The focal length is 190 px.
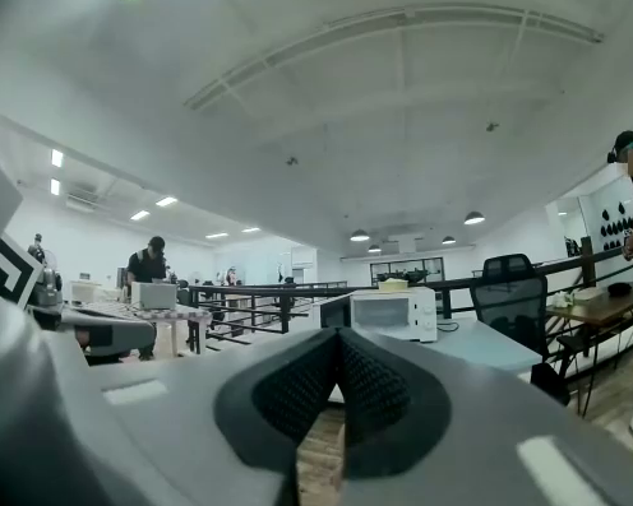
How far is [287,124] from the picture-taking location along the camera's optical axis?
3.14 m

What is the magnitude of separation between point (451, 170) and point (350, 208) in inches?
126.39

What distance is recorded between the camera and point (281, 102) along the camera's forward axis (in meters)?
2.66

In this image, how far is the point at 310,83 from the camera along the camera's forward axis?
2296mm

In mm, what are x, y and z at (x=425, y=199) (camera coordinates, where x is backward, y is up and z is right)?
(-5242, 1639, 3358)

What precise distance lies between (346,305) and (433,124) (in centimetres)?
375.9

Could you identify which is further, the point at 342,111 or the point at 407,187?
the point at 407,187

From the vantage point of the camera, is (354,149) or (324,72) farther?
(354,149)

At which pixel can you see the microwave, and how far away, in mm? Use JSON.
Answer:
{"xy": [393, 312], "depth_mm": 1073}

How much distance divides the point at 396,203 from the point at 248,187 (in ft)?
14.15

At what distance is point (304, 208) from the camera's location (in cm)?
560.2

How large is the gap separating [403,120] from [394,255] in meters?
5.51

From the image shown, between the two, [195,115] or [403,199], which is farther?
[403,199]

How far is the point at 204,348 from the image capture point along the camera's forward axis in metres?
2.31

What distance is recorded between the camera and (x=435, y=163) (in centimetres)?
376.8

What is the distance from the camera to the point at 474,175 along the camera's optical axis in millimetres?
3848

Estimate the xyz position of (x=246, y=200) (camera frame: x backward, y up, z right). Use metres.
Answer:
(-4.154, 1.143, -1.568)

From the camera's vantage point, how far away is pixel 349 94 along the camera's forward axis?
2478 millimetres
